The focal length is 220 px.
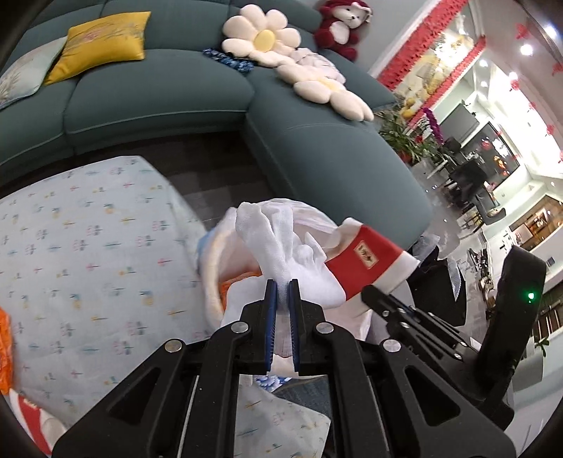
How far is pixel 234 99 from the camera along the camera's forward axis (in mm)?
686

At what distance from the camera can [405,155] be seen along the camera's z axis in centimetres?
151.6

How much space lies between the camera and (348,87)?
112.5 centimetres

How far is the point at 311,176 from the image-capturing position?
23.60 inches

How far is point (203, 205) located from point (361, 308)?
781 mm

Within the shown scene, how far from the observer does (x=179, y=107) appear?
1.891ft

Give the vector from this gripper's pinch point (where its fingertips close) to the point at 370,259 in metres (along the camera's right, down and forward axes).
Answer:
(0.085, -0.006, 0.063)

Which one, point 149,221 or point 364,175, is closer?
point 149,221

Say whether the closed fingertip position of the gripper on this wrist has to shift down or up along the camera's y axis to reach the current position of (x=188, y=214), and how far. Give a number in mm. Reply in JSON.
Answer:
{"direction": "up", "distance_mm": 58}

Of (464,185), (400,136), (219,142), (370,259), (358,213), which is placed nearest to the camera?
(370,259)

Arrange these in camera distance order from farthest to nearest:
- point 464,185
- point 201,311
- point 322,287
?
1. point 464,185
2. point 201,311
3. point 322,287

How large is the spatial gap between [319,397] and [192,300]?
27.32 inches

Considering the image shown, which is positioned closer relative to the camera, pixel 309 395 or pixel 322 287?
pixel 322 287

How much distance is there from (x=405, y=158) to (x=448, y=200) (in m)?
3.223

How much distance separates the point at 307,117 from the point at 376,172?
311 millimetres

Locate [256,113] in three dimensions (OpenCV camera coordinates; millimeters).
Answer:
(-95, -428, 719)

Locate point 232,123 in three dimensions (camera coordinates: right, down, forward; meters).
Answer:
(-0.199, -0.421, 0.775)

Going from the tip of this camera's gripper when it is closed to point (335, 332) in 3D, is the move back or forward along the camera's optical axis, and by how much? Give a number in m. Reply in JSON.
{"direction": "back", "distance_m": 0.058}

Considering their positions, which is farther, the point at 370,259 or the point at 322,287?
the point at 370,259

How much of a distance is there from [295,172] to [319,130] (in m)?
0.188

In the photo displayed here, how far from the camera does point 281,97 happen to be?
71.6 centimetres

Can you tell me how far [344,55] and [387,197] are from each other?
1360 millimetres

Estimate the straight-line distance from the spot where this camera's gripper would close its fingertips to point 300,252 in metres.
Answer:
0.039

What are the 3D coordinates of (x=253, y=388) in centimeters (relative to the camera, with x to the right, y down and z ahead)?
(-3.3, 18.6, 20.1)

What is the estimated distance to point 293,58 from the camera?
3.323 feet

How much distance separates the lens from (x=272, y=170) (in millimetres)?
706

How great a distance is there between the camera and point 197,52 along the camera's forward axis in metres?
0.699
